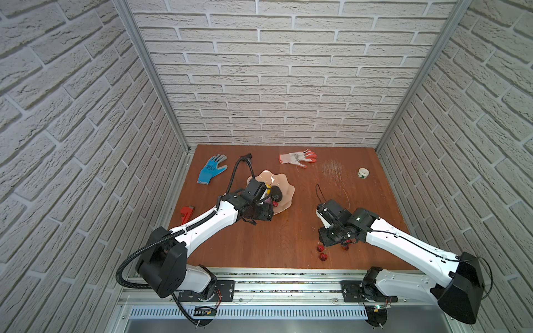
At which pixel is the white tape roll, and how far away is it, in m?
(363, 173), 1.101 m
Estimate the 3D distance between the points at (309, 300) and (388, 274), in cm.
29.7
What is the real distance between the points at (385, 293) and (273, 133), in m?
0.90
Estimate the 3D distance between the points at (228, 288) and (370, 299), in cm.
51.9
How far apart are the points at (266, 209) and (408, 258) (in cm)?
45.0
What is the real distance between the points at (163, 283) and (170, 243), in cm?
8.2
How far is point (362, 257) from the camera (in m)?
0.85
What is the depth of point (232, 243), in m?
0.87
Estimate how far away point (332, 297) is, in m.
0.75
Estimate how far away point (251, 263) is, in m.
0.82
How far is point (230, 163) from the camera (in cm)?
116.4
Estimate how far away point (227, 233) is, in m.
0.90
